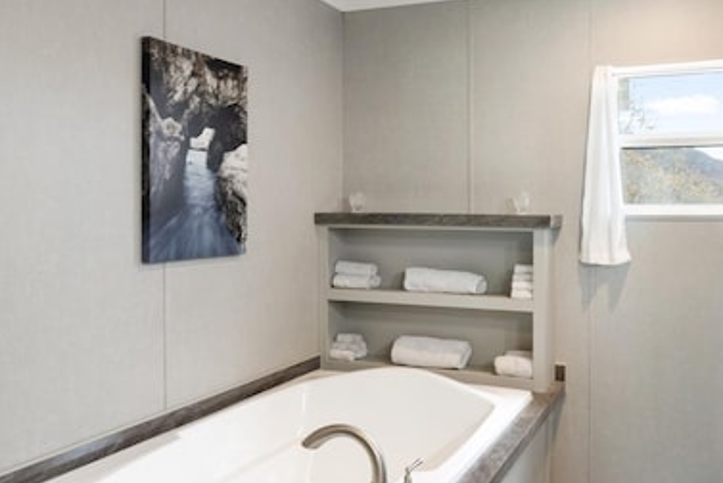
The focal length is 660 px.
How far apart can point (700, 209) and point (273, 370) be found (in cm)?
215

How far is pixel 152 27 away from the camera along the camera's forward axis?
2.51m

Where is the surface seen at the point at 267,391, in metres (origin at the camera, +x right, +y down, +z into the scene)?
(-0.42, 0.69, 3.07)

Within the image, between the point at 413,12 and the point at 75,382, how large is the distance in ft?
8.03

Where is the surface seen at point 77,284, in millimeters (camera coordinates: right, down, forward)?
(-891, 141, 2226)

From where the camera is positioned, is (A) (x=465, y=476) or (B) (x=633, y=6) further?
(B) (x=633, y=6)

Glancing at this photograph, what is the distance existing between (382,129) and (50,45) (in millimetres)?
1823

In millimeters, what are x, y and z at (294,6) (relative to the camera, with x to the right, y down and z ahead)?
(-313, -1140, 3330)

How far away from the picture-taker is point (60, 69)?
7.18ft

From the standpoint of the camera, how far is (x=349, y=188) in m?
3.75

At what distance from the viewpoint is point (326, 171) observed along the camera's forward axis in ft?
11.9

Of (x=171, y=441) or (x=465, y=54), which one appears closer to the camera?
(x=171, y=441)

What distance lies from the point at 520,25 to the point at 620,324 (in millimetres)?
1569

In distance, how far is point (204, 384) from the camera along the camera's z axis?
108 inches

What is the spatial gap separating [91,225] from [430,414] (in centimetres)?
157

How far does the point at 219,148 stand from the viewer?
2791 mm

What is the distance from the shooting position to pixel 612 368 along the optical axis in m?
3.08

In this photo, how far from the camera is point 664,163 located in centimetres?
303

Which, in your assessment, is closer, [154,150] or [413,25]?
[154,150]

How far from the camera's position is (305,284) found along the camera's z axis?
345 centimetres

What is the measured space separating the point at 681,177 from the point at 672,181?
5cm

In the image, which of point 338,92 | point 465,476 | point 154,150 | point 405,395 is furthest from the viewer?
point 338,92

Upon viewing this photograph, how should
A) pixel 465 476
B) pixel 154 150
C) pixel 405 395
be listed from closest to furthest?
1. pixel 465 476
2. pixel 154 150
3. pixel 405 395
